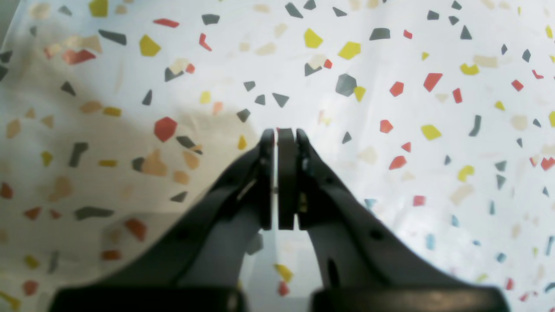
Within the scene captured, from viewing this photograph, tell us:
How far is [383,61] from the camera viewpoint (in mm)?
148

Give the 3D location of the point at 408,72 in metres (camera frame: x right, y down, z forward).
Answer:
(0.080, -0.054, 0.148)

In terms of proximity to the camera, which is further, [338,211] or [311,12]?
[311,12]

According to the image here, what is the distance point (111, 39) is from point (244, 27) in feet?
0.261

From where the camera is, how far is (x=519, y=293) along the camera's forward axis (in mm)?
140

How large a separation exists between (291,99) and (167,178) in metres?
0.087

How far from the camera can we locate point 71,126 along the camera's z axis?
5.25 inches

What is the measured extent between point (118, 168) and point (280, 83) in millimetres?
107

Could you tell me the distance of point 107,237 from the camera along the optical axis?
132 millimetres

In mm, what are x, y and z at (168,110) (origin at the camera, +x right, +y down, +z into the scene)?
(-67, -28, 139)

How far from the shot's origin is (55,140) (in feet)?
0.432

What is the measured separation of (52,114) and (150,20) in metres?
0.079

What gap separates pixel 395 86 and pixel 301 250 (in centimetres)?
11.7

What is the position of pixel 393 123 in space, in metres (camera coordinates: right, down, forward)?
(0.069, -0.022, 0.146)

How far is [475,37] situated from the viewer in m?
0.152

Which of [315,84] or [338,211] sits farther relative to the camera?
[315,84]

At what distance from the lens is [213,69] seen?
0.468 feet

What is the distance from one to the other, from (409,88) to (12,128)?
0.233 meters

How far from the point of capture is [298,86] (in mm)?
145

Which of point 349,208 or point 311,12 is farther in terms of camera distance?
point 311,12

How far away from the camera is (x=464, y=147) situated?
147 millimetres
